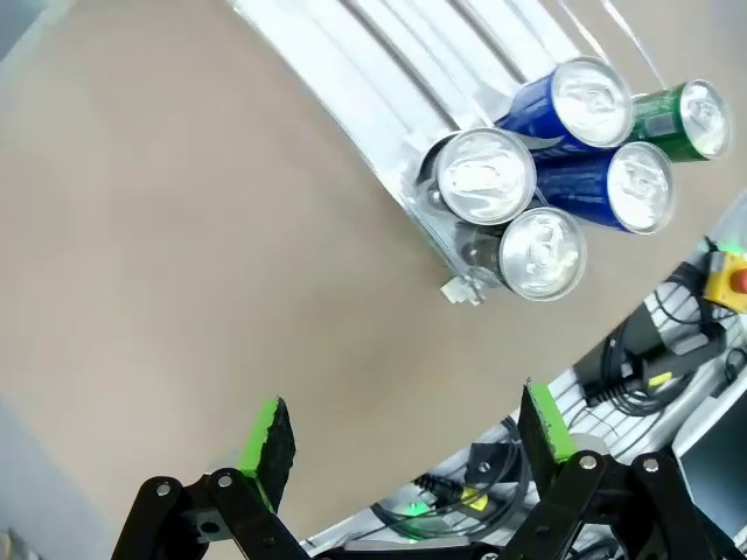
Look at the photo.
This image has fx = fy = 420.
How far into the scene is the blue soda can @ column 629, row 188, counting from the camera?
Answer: 19.6cm.
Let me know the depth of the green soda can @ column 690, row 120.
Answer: 18.9cm.
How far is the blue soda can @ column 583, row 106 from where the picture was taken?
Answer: 18.8cm.
